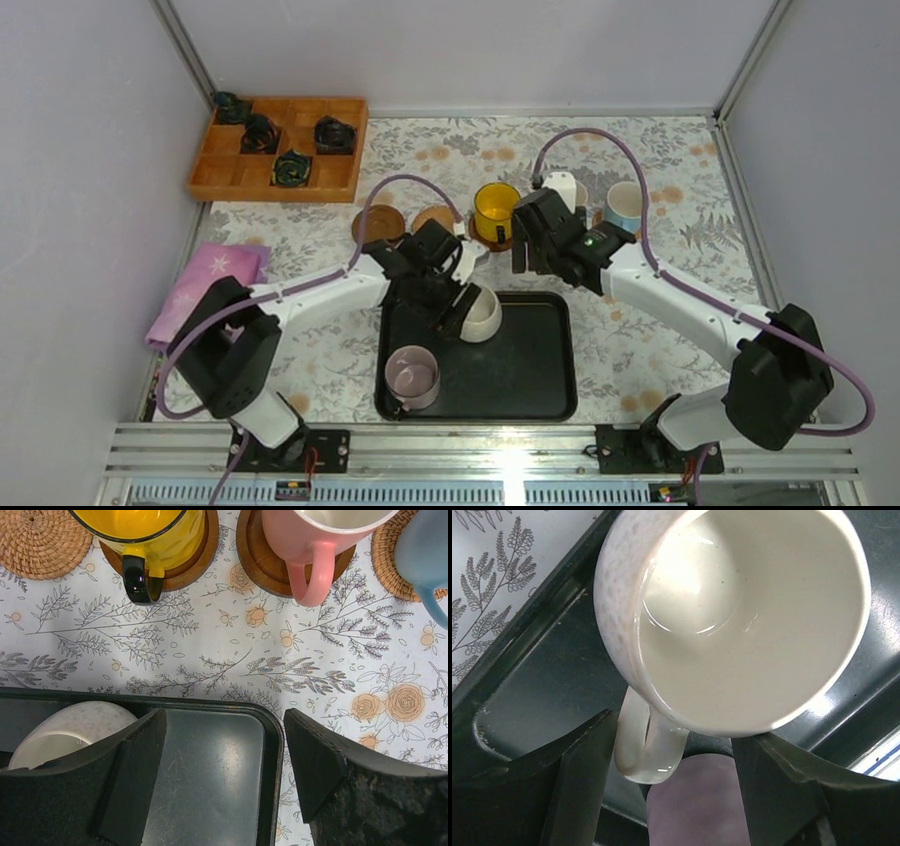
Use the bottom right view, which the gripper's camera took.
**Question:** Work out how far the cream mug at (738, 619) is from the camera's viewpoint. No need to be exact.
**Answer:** 0.14 m

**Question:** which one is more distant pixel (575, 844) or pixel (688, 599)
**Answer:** pixel (688, 599)

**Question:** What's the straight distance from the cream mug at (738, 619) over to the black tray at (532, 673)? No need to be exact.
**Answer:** 0.12 m

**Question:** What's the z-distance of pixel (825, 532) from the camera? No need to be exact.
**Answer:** 0.09 m

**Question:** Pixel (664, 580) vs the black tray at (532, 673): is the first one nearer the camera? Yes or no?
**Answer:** yes

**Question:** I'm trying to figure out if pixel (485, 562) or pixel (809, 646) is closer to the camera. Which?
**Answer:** pixel (809, 646)

